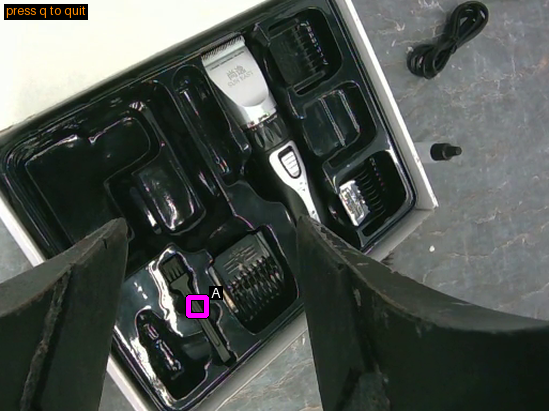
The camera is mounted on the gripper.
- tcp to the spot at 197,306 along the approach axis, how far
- around 0.9 in
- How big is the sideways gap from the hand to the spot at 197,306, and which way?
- 0.4 in left
